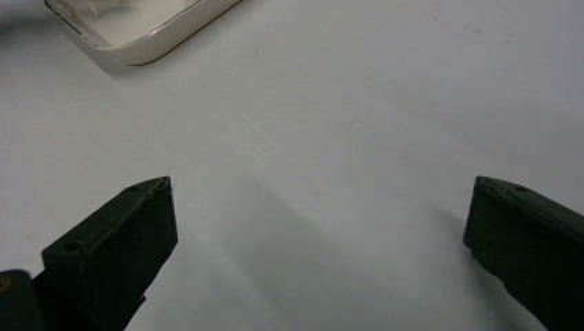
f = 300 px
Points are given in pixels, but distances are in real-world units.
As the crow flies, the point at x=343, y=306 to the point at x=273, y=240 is 3.3 cm.
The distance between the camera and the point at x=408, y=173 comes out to 11.5 cm.
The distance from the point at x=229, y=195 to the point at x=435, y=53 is 12.1 cm.
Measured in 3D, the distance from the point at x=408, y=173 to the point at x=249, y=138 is 7.1 cm.
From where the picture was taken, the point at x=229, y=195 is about 12.5 cm away.
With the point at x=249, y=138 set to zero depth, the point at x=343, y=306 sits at -4.6 cm.
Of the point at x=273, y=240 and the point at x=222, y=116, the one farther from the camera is the point at x=222, y=116.
